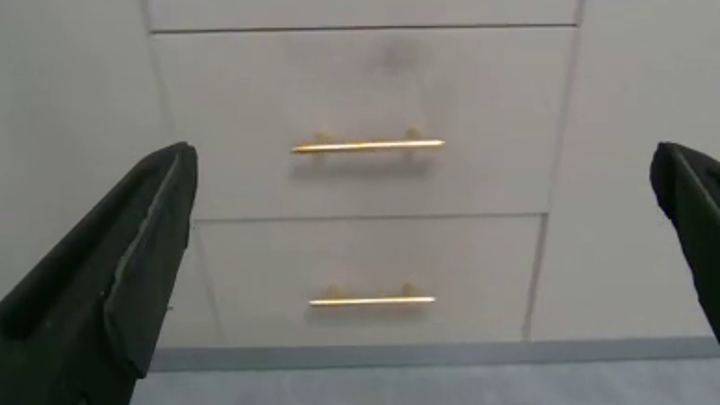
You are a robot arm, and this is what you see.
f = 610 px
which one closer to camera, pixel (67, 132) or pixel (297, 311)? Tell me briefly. Should be pixel (67, 132).
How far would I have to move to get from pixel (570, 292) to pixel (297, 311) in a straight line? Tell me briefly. About 39.1 centimetres.
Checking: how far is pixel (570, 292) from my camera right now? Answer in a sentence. The depth is 86.4 centimetres.
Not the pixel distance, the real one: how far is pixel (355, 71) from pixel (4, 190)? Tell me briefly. Somewhere around 44.8 centimetres.
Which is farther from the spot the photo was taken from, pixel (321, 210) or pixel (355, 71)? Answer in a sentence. The more distant is pixel (321, 210).
